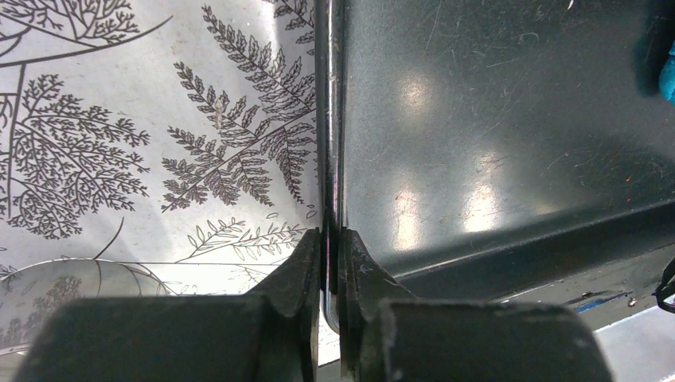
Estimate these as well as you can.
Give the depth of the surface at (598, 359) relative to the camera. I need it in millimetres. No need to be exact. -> 30 mm
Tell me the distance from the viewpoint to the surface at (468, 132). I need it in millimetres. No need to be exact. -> 150 mm
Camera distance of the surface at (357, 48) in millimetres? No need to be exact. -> 113 mm
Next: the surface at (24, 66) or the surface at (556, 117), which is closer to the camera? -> the surface at (24, 66)
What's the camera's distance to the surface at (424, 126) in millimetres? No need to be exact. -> 141 mm
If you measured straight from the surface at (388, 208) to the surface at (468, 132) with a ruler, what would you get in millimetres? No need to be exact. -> 49 mm
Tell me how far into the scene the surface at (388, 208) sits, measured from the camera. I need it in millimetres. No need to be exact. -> 160 mm
